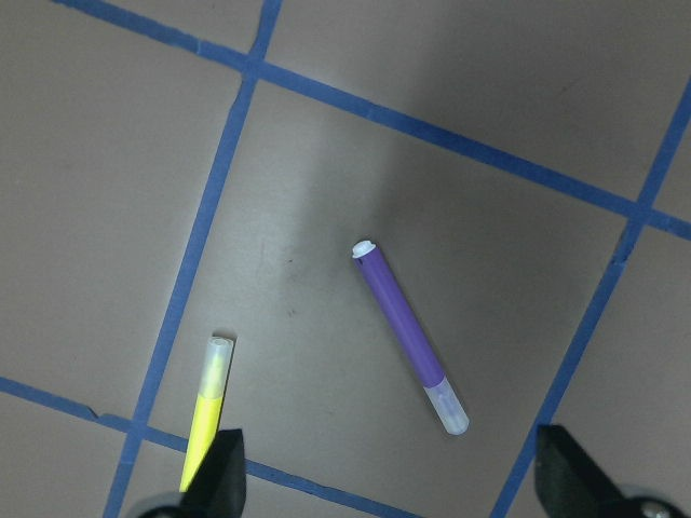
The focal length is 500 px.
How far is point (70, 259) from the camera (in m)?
0.303
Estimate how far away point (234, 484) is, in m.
0.134
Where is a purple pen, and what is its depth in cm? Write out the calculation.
Location: (368, 256)
Endpoints: (359, 242), (463, 432)
Size in the image = √((463 − 359)² + (432 − 242)²) = 217 px
True size ≈ 13.7 cm
Depth = focal length × true size / size in the image = 500 × 13.7 / 217 = 31.6 cm
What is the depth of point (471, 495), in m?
0.332
